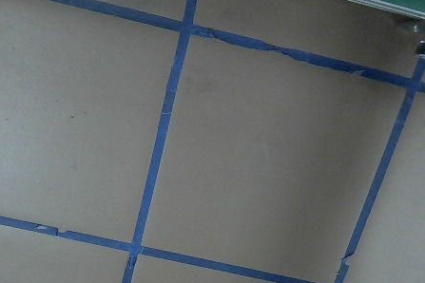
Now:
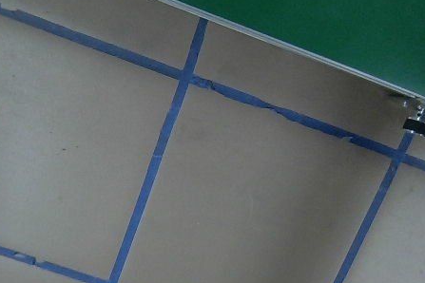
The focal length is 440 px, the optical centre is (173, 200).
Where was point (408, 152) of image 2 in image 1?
[423, 79]
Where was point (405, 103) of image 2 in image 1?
[416, 27]
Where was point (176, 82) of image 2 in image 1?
[177, 34]
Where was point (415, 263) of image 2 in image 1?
out of view
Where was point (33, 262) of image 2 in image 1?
[56, 233]
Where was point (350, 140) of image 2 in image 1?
[361, 73]
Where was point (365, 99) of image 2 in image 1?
[373, 28]
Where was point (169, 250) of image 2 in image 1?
[188, 206]
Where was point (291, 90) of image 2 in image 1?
[295, 28]
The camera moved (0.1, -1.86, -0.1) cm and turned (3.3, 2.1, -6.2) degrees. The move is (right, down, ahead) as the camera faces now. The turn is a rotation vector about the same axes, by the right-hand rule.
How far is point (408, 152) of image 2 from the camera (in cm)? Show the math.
Same point in image 1: (423, 79)
Lens distortion: small
Corrected for the turn = (423, 79) rotated by (-3.3, -2.1, 6.2) degrees = (409, 134)
Parallax in y = 134 - 152 = -18 px
Pixels from centre = 134 - 200 = -66 px
Depth = (focal length × move down - pixels from centre × move ahead) / parallax = (440 × (-1.86) - (-66) × (-0.1)) / (-18) = (-818.4 - 6.6) / (-18) = -825 / (-18) = 45.8 cm
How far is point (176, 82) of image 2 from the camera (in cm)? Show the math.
Same point in image 1: (177, 34)
Lens distortion: small
Corrected for the turn = (177, 34) rotated by (-3.3, -2.1, 6.2) degrees = (177, 63)
Parallax in y = 63 - 82 = -19 px
Pixels from centre = 63 - 200 = -137 px
Depth = (focal length × move down - pixels from centre × move ahead) / parallax = (440 × (-1.86) - (-137) × (-0.1)) / (-19) = (-818.4 - 13.7) / (-19) = -832.1 / (-19) = 43.8 cm
